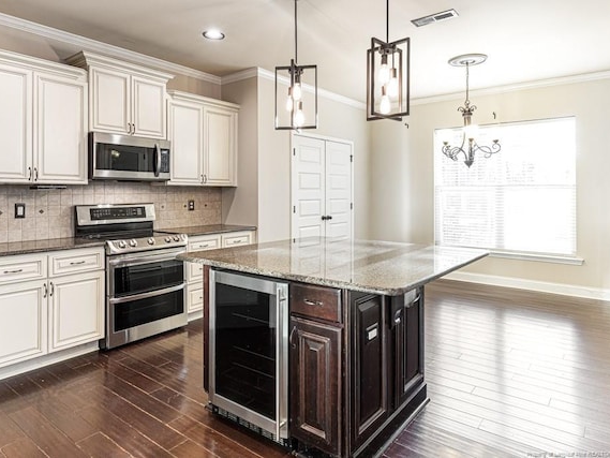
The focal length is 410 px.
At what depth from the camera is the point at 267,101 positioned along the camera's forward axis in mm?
4997

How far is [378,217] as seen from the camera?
713cm

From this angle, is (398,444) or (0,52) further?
(0,52)

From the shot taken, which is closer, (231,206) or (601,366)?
(601,366)

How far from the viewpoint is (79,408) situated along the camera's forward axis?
2.58 meters

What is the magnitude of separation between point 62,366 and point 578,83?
6.44m

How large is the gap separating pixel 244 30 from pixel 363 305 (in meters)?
2.90

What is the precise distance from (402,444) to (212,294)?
4.39ft

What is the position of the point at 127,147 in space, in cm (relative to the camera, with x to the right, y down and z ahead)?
(-167, -76, 386)

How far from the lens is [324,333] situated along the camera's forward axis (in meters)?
2.01

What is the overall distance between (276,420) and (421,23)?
131 inches

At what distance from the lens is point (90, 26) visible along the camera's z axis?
11.7ft

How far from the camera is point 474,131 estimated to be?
179 inches

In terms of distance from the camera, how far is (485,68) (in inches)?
195

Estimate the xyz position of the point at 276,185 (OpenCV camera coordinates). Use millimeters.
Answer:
(-362, -548, 5163)

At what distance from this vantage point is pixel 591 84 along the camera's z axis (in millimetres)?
5238

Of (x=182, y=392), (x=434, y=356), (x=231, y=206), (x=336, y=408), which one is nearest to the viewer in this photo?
(x=336, y=408)

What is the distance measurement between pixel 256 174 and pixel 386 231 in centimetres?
297

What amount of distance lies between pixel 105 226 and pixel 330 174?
326cm

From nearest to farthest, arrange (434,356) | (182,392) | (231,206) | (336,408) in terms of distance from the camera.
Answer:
(336,408) < (182,392) < (434,356) < (231,206)

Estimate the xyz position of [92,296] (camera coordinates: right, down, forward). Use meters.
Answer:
(-1.77, 0.56, 3.42)

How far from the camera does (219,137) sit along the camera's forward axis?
487cm

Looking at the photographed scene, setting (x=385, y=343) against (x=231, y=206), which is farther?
(x=231, y=206)
